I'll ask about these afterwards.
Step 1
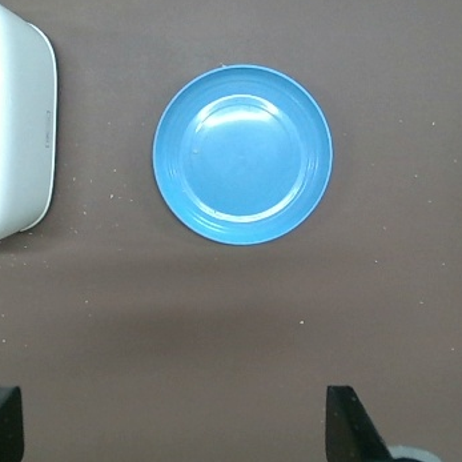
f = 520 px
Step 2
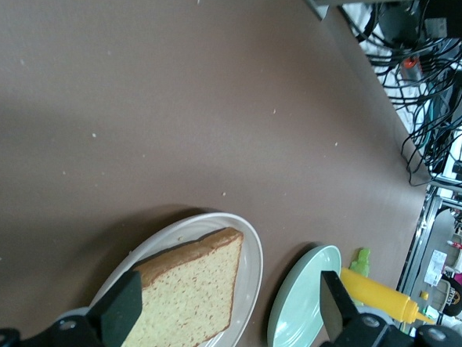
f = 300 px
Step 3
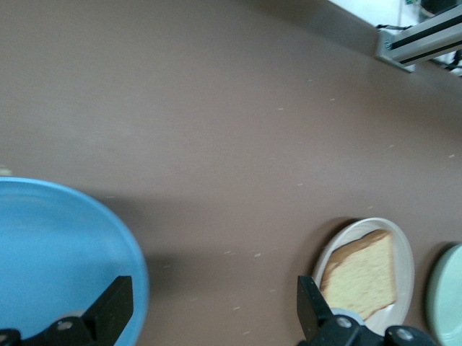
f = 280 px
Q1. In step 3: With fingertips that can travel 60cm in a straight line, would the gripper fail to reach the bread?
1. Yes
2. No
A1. 2.

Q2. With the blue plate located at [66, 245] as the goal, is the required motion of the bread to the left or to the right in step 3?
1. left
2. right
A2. 1.

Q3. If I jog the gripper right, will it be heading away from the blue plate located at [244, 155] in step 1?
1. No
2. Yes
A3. 1.

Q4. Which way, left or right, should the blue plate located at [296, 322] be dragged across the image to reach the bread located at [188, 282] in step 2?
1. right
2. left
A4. 2.

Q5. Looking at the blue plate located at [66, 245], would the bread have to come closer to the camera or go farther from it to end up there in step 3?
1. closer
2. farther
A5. 1.

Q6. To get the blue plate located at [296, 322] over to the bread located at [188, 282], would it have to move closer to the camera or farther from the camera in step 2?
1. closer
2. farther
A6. 1.

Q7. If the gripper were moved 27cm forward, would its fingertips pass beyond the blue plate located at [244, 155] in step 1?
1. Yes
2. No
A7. 2.

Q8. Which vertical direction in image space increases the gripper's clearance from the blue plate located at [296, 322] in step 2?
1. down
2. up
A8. 2.

